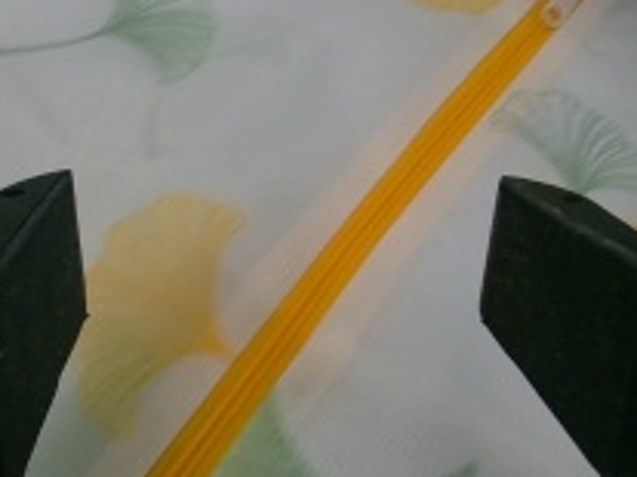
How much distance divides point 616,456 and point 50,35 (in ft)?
0.518

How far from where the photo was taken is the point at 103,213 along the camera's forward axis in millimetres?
150

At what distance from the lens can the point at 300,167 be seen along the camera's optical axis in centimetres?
17.1

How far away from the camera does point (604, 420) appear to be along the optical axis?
79 mm

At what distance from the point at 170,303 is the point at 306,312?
0.031 meters

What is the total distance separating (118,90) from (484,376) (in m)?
0.113

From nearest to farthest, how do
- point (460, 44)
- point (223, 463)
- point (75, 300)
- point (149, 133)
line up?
point (75, 300)
point (223, 463)
point (149, 133)
point (460, 44)

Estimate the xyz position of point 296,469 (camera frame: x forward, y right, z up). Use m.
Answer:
(0.139, -0.005, -0.048)

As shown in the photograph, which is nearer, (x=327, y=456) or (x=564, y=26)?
(x=327, y=456)

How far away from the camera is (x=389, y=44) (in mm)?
199

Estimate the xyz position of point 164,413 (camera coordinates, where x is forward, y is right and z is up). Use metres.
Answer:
(0.136, -0.032, -0.036)

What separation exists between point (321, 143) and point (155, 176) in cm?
4.5

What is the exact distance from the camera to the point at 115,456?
0.425 feet

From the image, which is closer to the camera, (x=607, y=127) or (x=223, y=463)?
(x=223, y=463)

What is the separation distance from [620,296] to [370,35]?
0.140 metres

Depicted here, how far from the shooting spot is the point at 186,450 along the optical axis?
13.4 centimetres

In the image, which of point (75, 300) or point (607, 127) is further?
point (607, 127)

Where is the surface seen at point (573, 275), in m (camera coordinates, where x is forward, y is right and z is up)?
(0.083, 0.030, -0.004)

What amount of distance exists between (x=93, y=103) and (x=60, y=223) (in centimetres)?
8.3

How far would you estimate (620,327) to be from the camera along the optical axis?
77 millimetres

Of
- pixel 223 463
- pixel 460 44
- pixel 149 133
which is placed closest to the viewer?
pixel 223 463

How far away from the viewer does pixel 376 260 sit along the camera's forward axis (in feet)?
0.544

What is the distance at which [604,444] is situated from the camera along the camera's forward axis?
80mm
